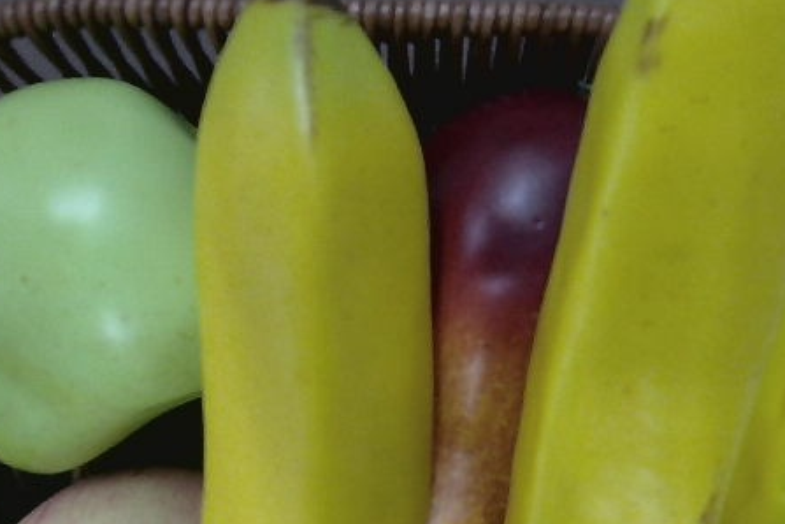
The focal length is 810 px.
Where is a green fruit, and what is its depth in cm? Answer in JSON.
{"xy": [71, 173], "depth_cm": 14.3}
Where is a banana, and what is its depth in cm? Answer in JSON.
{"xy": [311, 190], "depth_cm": 12.5}
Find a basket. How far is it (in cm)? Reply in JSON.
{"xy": [457, 55], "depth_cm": 17.3}
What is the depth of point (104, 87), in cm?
15.8
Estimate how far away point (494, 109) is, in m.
0.170
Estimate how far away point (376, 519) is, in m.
0.144
